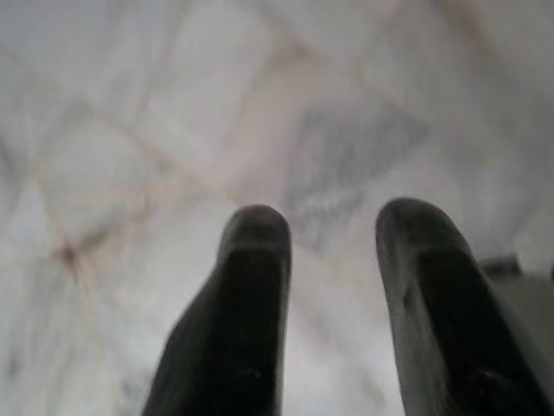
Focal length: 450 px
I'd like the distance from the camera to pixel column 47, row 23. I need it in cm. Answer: 84.4 cm
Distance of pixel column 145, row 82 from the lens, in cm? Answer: 72.3 cm
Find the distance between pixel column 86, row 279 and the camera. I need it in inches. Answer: 29.2 in
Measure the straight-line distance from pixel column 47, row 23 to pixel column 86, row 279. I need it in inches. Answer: 18.9 in
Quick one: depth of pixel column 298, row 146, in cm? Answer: 65.8 cm
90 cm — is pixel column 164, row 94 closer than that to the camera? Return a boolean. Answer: true
